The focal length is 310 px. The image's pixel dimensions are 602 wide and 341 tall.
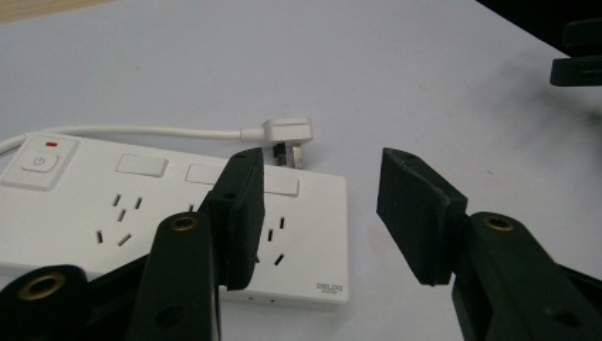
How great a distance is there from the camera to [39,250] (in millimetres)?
163

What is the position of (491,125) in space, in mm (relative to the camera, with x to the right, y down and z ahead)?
(194, -45, 308)

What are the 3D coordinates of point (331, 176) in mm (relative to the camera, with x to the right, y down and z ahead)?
(22, 5, 216)

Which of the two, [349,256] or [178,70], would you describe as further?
[178,70]

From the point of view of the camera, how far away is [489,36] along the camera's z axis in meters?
0.41

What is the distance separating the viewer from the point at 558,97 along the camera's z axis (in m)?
0.36

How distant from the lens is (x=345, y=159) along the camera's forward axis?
0.26 meters

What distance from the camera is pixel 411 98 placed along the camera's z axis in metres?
0.31

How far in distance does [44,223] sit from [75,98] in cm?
12.5

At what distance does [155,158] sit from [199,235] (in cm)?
15.1

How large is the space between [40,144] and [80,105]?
64mm

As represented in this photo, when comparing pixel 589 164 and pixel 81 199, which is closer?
pixel 81 199

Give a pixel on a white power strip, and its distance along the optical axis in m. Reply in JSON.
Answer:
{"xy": [141, 213], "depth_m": 0.182}

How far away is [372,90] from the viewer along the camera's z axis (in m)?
0.31

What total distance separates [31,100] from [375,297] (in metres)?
0.30

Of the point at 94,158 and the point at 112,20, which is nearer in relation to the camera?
the point at 94,158

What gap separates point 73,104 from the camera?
245 mm

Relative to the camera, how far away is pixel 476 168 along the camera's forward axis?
0.894ft
